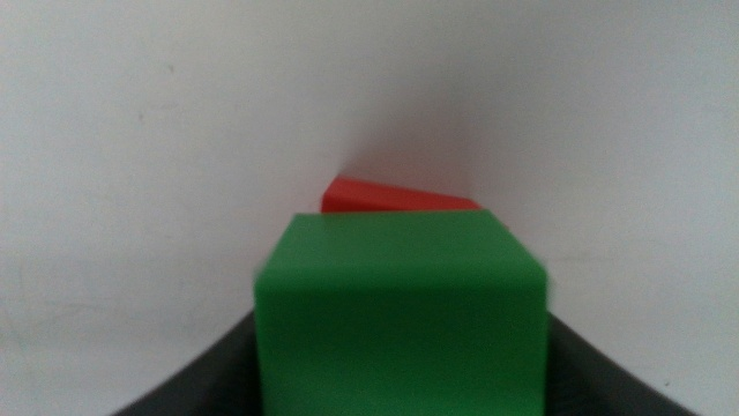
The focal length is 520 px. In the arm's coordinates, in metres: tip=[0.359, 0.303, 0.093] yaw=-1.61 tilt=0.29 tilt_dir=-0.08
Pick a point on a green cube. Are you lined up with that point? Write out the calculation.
Green cube: at (397, 312)
Going straight down, the gripper lands at: (394, 351)
Offset right in the image: about -0.001 m
Offset up in the image: about 0.018 m
Image right, in the arm's axes = (cos(yaw), sin(yaw)) = (cos(-1.61), sin(-1.61)) = (-0.039, -0.999)
Image up, in the arm's axes = (-sin(yaw), cos(yaw)) = (0.999, -0.039)
Move = offset right * image right + offset up * image up = -0.001 * (-0.039, -0.999) + 0.018 * (0.999, -0.039) = (0.018, 0.000) m
New position = tip + move = (0.359, 0.303) + (0.018, 0.000) = (0.377, 0.303) m
Distance to move = sqrt(0.018^2 + 0.000^2) = 0.018 m
Lined up (within 0.02 m)? 0.018 < 0.02, so yes
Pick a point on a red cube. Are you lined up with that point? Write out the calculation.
Red cube: at (393, 198)
Going straight down, the gripper lands at: (394, 351)
Offset right in the image: about 0.003 m
Offset up in the image: about 0.033 m
Image right, in the arm's axes = (cos(yaw), sin(yaw)) = (cos(-1.61), sin(-1.61)) = (-0.039, -0.999)
Image up, in the arm's axes = (-sin(yaw), cos(yaw)) = (0.999, -0.039)
Move = offset right * image right + offset up * image up = 0.003 * (-0.039, -0.999) + 0.033 * (0.999, -0.039) = (0.033, -0.004) m
New position = tip + move = (0.359, 0.303) + (0.033, -0.004) = (0.392, 0.299) m
Distance to move = sqrt(0.033^2 + (-0.004)^2) = 0.033 m
Lined up (within 0.02 m)? 0.033 >= 0.02, so no
